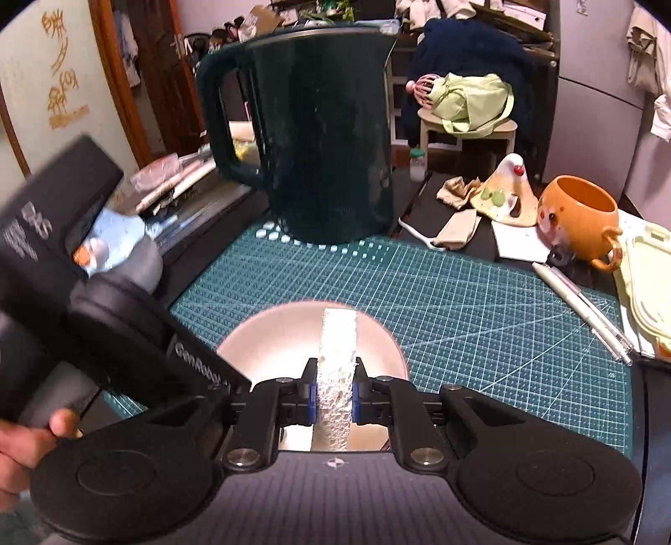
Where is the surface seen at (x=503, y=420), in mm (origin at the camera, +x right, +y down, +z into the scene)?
(44, 33, 68)

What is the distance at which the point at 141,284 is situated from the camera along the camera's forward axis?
0.291m

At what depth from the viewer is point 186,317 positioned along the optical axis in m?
0.291

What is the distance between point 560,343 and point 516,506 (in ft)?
0.802

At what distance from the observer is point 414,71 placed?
0.941m

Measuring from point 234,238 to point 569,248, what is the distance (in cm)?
40.0

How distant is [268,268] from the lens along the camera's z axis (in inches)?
12.88

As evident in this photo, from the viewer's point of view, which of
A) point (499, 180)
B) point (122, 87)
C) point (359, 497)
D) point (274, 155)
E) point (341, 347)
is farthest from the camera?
point (122, 87)

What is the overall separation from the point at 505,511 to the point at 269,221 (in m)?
0.395

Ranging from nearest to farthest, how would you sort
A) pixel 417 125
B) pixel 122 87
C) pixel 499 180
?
1. pixel 499 180
2. pixel 417 125
3. pixel 122 87

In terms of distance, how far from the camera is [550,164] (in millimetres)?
1216

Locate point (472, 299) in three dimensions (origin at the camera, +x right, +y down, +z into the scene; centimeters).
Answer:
(12.5, 0.6, 26.6)

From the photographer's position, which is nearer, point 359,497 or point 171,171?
point 359,497

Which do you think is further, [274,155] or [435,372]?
[274,155]

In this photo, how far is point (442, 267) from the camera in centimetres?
29.9

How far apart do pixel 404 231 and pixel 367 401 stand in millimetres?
290

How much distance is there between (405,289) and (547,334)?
0.139m

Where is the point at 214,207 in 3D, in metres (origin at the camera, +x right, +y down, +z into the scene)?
(-0.180, -0.126, 0.426)

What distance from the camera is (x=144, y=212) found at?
14.17 inches

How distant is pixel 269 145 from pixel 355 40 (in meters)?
0.137

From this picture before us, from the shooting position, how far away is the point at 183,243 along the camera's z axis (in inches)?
15.30

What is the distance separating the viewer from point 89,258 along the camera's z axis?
0.797ft

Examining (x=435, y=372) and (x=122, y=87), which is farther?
(x=122, y=87)
